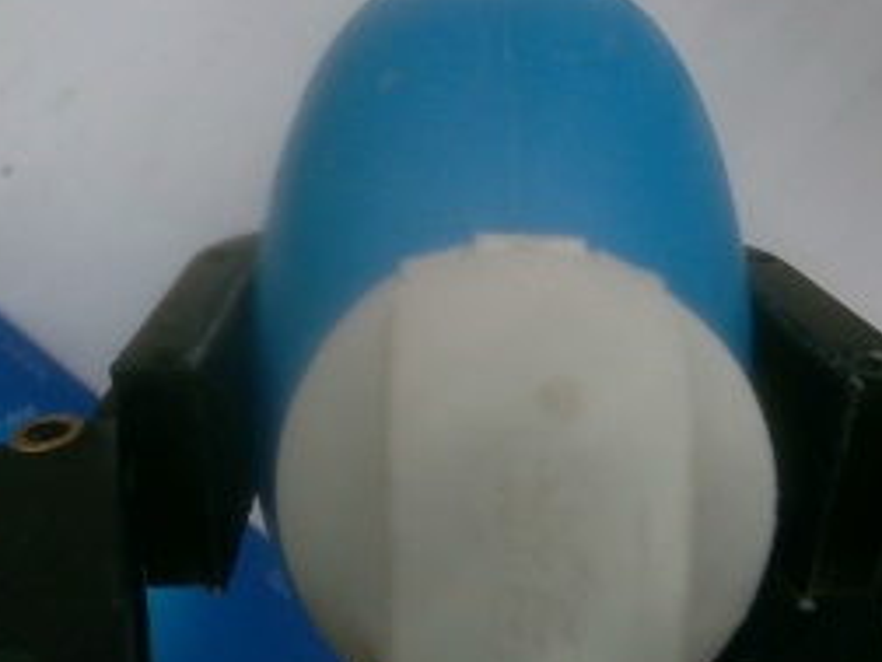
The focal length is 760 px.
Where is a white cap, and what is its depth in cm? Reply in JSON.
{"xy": [526, 492], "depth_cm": 5.5}
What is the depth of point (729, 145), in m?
0.374
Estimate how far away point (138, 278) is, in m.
0.377
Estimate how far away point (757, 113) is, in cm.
37.3
